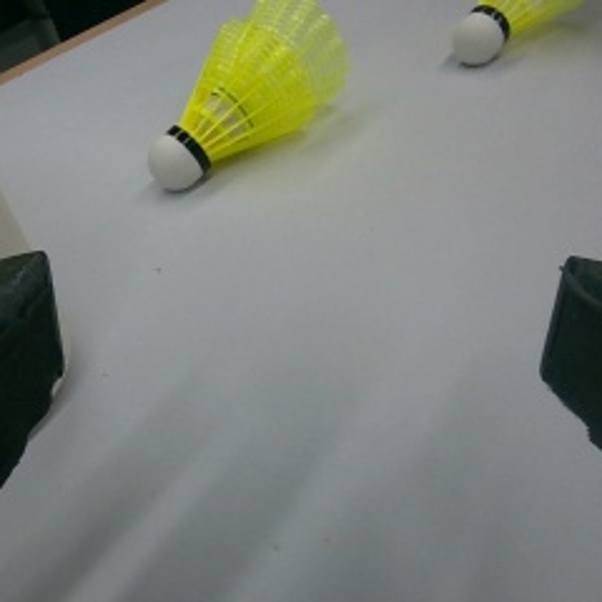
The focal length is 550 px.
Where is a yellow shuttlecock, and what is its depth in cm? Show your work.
Pixel: (277, 66)
Opposite edges: (211, 51), (269, 139)
Span in the image = √((269 - 211)² + (139 - 51)²) = 105 px
Real span ≈ 5.0 cm
Depth = focal length × real span / span in the image = 550 × 5.0 / 105 = 26.2 cm
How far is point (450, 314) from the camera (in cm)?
18.0
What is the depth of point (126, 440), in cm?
16.6
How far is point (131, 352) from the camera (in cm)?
19.3
